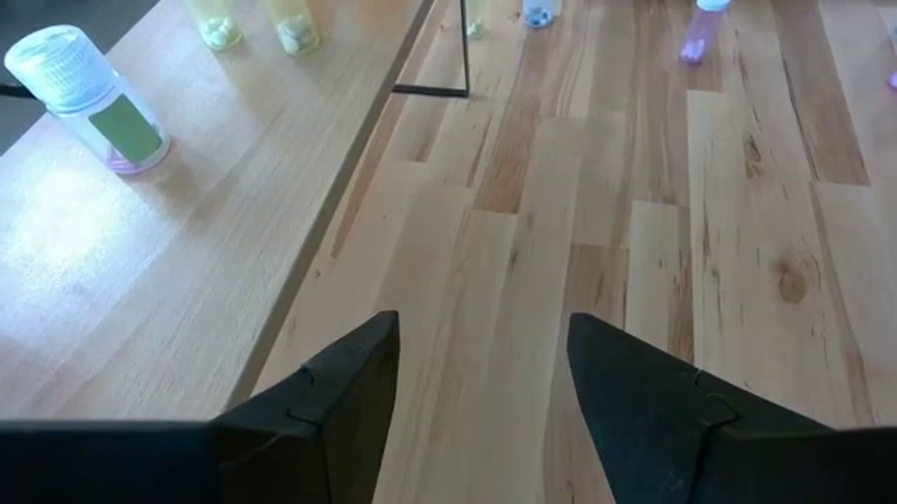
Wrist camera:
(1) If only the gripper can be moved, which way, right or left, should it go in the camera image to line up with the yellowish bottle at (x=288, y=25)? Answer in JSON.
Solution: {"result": "left"}
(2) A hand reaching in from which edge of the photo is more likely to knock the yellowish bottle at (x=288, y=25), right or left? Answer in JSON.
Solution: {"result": "left"}
